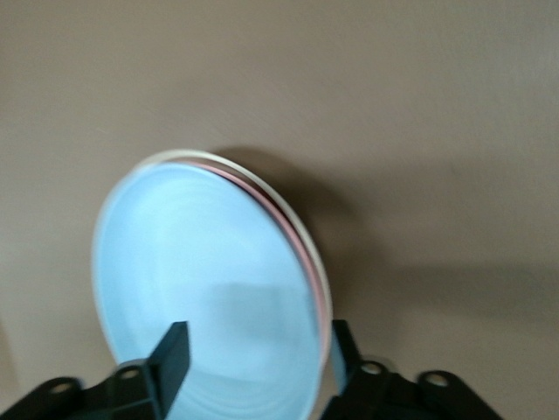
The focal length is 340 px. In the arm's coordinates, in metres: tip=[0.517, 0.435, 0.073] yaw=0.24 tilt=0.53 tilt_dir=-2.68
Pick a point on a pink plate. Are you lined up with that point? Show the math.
Pink plate: at (317, 286)
Spot straight below the gripper: (299, 297)
Offset right in the picture ~ 0.014 m
Offset up in the picture ~ 0.012 m
Picture right, in the arm's axes = (cos(yaw), sin(yaw)) = (cos(0.24), sin(0.24)) = (0.971, 0.238)
Picture up, in the arm's axes = (-sin(yaw), cos(yaw)) = (-0.238, 0.971)
Move = offset right * picture right + offset up * picture up = 0.014 * (0.971, 0.238) + 0.012 * (-0.238, 0.971) = (0.011, 0.015) m
Goal = tip + move = (0.517, 0.435) + (0.011, 0.015) = (0.528, 0.450) m
Distance to move = sqrt(0.011**2 + 0.015**2) = 0.019 m
Lined up (within 0.02 m)? 0.019 < 0.02, so yes
